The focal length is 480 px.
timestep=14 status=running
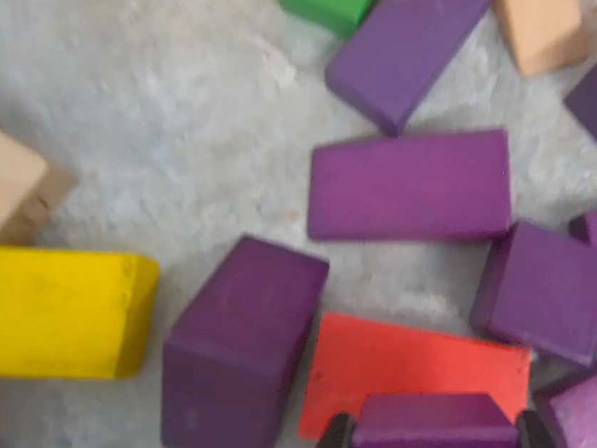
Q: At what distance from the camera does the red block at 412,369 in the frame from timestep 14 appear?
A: 0.133 metres
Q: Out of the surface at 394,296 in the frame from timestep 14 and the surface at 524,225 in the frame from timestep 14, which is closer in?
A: the surface at 524,225 in the frame from timestep 14
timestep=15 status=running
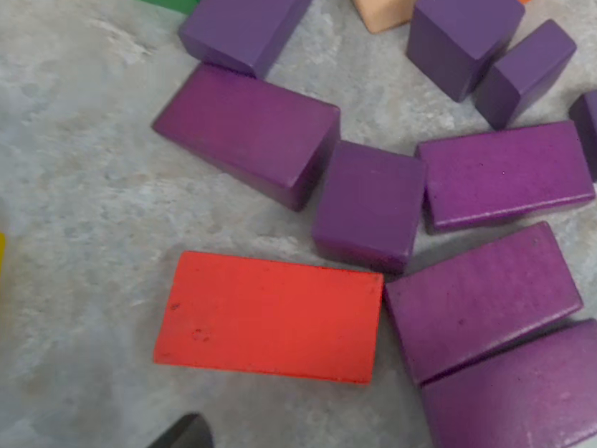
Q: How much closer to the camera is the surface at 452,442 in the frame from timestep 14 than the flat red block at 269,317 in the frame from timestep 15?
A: 0.071 metres
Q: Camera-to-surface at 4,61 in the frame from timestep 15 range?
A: 0.209 metres
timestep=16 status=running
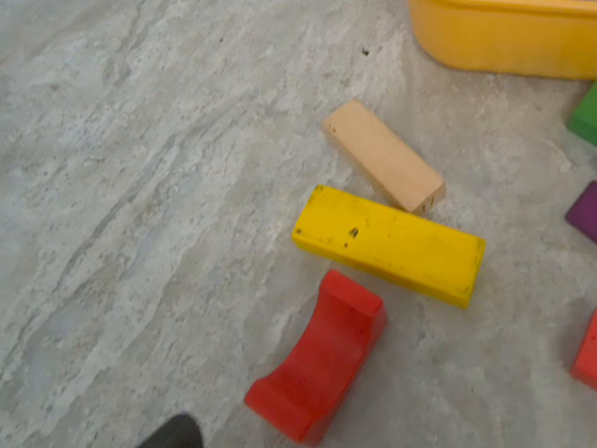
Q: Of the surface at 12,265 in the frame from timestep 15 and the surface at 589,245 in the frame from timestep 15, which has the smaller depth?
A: the surface at 589,245 in the frame from timestep 15
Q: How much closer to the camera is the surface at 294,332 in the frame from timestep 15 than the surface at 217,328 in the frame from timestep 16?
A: 0.100 metres
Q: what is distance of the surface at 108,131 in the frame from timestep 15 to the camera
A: 0.195 metres
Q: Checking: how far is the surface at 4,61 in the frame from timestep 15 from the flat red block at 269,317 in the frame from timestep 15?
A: 0.139 metres
